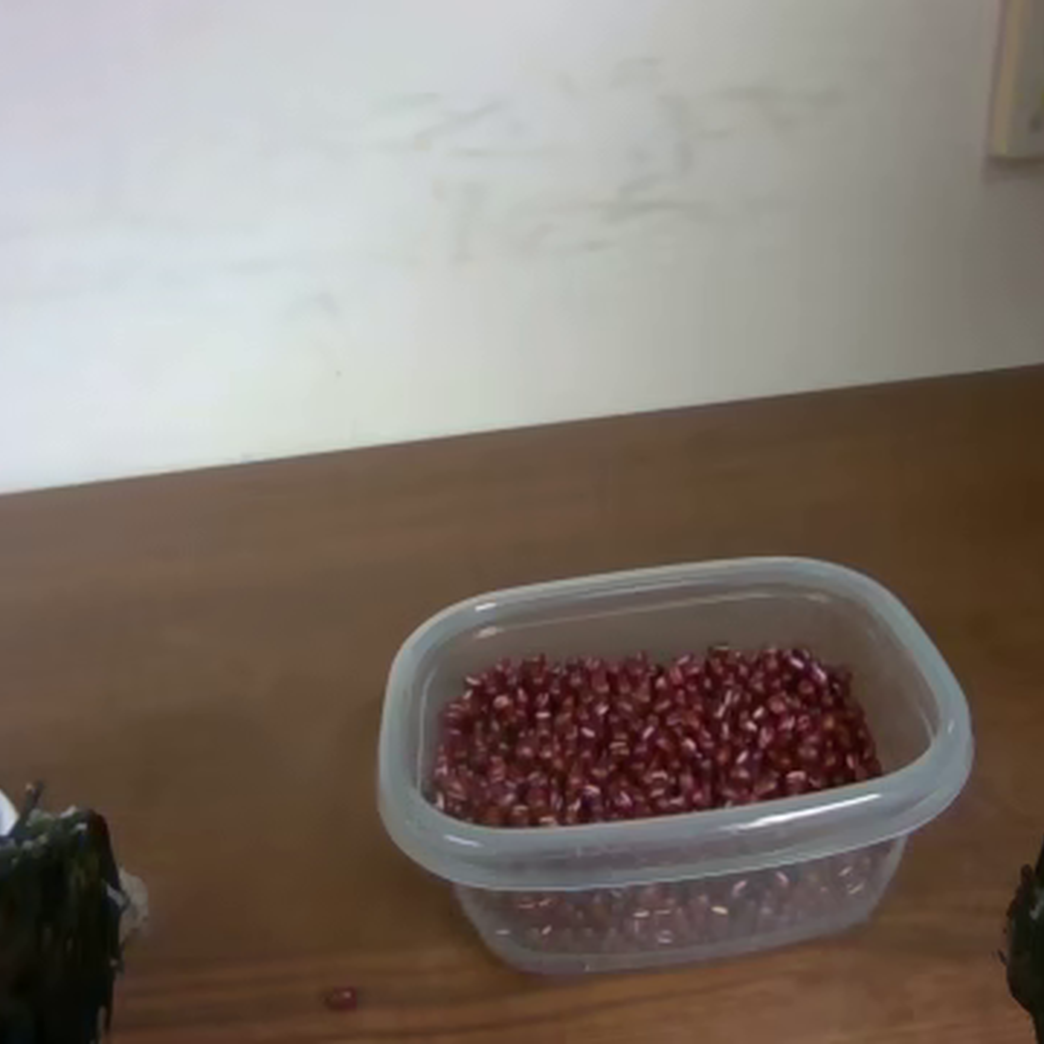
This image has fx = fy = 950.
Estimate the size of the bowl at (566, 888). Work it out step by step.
True size ≈ 15.5 cm
Opposite edges: (382, 806), (971, 722)
Size in the image = sqrt((971 - 382)^2 + (806 - 722)^2) = 595 px
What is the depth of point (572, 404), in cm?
62.5
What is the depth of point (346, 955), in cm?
28.6
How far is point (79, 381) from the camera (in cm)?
58.3
